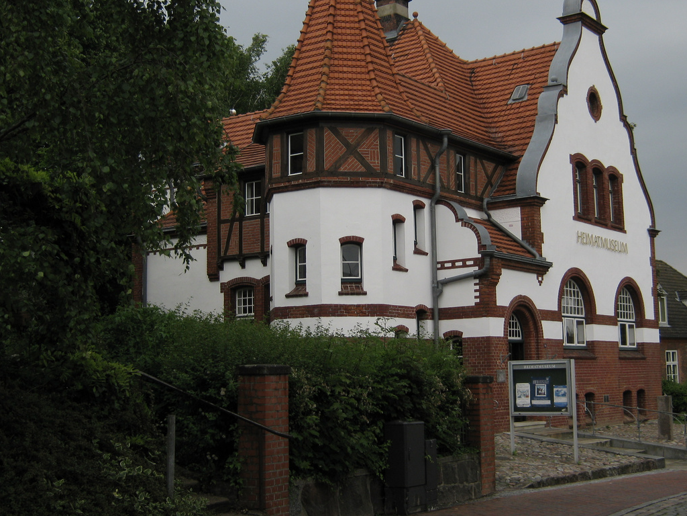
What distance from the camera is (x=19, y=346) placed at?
1037 cm

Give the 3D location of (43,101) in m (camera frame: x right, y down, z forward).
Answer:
(-2.48, -1.30, 7.92)

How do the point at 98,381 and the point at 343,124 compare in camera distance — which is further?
the point at 343,124

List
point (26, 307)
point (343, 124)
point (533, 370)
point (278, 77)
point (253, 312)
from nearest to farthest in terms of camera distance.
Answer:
point (26, 307) → point (533, 370) → point (343, 124) → point (253, 312) → point (278, 77)

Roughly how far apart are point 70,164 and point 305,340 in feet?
15.2

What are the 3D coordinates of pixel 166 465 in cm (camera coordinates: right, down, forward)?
(-176, 206, 958)

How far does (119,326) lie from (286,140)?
9800mm

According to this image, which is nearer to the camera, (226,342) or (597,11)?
(226,342)

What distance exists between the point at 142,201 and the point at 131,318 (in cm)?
730

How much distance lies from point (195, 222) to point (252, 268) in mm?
18730

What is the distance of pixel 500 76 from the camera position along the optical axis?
100ft

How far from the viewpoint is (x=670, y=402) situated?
23.9 metres

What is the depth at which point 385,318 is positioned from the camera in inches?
811

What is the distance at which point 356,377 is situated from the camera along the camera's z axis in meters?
11.7

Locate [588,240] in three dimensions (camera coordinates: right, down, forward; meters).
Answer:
(7.47, -0.52, 28.56)

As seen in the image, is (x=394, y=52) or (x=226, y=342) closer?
(x=226, y=342)

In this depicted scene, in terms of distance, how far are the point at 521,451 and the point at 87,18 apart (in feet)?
43.1

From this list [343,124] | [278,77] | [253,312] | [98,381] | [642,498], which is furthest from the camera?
[278,77]

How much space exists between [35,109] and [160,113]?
1.02m

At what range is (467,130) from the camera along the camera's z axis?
27079 mm

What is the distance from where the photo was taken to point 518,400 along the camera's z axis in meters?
17.4

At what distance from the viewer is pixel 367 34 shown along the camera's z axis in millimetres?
24811

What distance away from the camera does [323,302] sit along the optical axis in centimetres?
2277
